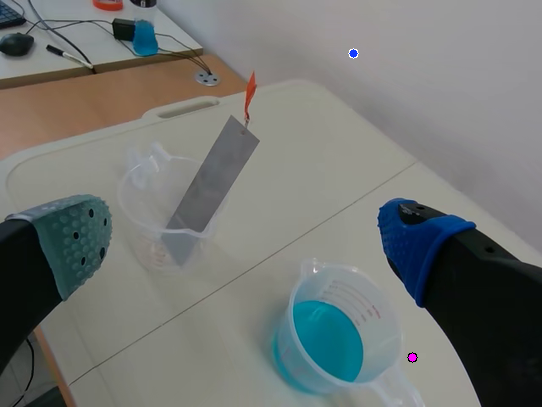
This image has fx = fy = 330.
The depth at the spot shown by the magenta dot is thirty-three centimetres.
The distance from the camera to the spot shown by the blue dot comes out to sixty-nine centimetres.
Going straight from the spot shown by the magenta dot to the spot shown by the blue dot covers fifty-nine centimetres.
